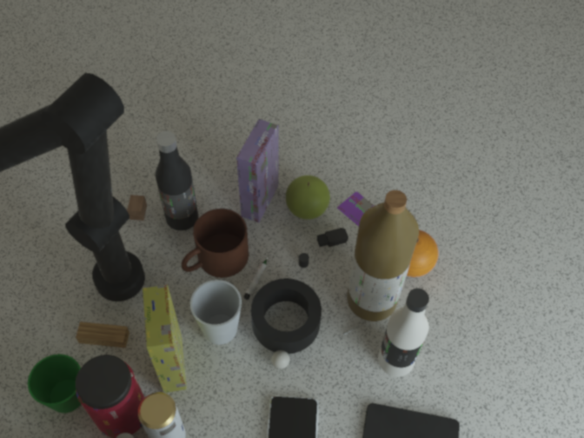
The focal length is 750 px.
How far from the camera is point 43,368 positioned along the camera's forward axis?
3.807 feet

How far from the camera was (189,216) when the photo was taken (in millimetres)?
1333

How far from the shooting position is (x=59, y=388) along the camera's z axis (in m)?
1.201

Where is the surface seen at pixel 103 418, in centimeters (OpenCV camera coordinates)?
(-26.7, 28.3, 107.3)

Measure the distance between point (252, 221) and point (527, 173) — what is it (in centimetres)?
53.5

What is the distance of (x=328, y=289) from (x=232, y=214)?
0.212 meters

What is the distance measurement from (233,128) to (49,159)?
35.5 cm

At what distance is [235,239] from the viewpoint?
1.350 meters

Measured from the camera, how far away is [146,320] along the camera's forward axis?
1.063 meters

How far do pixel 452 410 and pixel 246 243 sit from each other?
0.431 metres

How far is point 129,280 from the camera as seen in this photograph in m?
1.269

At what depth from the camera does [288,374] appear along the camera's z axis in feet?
4.010

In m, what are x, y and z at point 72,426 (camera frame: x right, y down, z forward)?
(-0.341, 0.322, 1.174)

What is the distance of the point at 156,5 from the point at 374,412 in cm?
100.8

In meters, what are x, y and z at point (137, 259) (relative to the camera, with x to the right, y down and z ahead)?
(-0.264, 0.069, 1.292)

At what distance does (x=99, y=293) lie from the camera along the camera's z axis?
1284 mm

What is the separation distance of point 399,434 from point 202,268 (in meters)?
0.433

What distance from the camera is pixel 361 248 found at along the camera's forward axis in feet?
3.644
